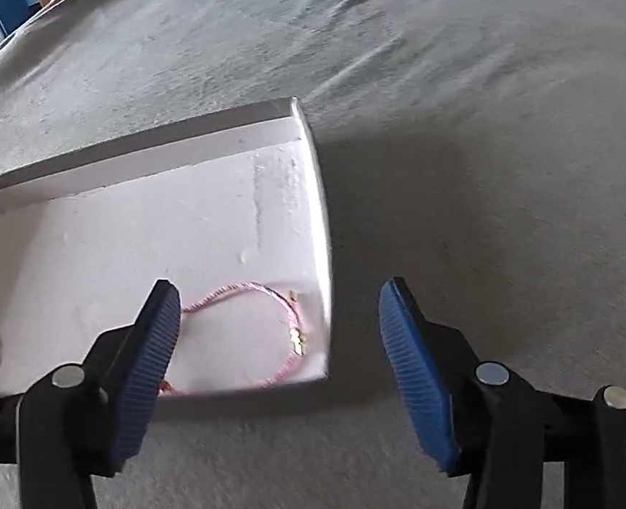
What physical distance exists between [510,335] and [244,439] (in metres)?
0.127

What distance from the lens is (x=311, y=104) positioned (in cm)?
33.4

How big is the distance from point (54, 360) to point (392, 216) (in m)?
0.213

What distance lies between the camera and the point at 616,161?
235 millimetres

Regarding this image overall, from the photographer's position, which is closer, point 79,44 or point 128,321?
point 128,321

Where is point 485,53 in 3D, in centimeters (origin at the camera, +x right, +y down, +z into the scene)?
(15.5, -16.8, 33.9)

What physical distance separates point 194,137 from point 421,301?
0.186 metres

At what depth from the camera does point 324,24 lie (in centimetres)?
41.6

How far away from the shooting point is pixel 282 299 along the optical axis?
22.2 centimetres

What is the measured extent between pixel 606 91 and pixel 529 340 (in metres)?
0.228

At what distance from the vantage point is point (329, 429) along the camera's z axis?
7.15 inches

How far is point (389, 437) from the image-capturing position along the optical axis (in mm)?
174

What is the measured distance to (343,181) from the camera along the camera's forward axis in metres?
0.274

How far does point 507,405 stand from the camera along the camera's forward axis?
0.242ft

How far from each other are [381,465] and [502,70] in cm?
30.5

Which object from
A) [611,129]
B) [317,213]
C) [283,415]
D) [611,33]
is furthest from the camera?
[611,33]

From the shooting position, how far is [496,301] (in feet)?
0.664

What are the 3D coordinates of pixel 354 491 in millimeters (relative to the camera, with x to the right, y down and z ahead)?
(18, 97, 163)

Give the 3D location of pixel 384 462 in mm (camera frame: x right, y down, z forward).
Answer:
(30, 86, 168)

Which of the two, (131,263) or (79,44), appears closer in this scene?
(131,263)

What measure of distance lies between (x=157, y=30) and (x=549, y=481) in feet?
2.000

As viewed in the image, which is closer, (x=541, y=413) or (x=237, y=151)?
(x=541, y=413)

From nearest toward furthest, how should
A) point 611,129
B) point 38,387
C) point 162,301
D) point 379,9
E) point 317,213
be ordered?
1. point 38,387
2. point 162,301
3. point 317,213
4. point 611,129
5. point 379,9
